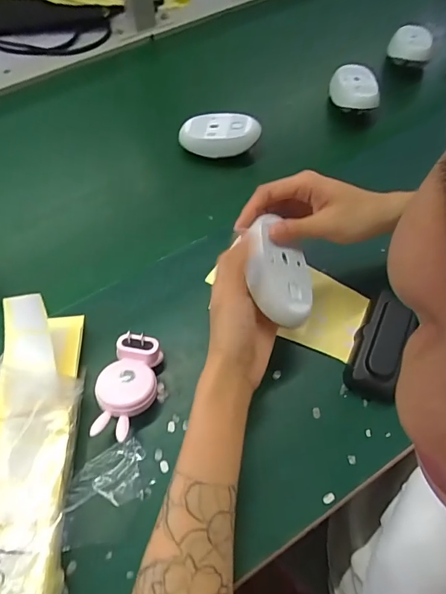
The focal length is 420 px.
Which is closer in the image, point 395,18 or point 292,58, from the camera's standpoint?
point 292,58

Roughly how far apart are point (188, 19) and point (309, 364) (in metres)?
0.650

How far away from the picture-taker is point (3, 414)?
0.360 m

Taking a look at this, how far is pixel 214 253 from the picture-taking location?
0.456 m

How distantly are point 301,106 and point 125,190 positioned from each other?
47.9 centimetres

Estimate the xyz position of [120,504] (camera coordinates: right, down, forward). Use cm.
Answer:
(-8.4, 17.1, 34.2)

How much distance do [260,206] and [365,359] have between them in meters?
0.168

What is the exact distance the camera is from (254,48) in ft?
2.564

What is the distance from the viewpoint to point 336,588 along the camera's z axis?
0.454 meters

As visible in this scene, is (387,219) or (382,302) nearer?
(387,219)

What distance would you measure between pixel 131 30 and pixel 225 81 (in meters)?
0.198

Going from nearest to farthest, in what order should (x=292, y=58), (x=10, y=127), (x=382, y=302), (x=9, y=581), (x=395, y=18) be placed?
(x=9, y=581) < (x=382, y=302) < (x=10, y=127) < (x=292, y=58) < (x=395, y=18)

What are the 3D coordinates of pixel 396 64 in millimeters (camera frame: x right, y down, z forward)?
(258, -347, 621)

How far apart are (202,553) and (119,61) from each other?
697 millimetres

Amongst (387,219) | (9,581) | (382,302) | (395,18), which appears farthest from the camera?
(395,18)

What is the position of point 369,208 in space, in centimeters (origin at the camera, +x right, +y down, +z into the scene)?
(12.5, -7.5, 35.5)

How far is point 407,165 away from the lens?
0.621m

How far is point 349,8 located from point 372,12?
0.273 feet

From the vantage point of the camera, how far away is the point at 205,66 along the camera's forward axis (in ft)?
2.468

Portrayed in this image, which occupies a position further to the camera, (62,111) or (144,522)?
(62,111)

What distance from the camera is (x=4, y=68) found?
0.645 meters

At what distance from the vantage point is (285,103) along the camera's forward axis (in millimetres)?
965

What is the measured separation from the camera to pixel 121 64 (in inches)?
26.66
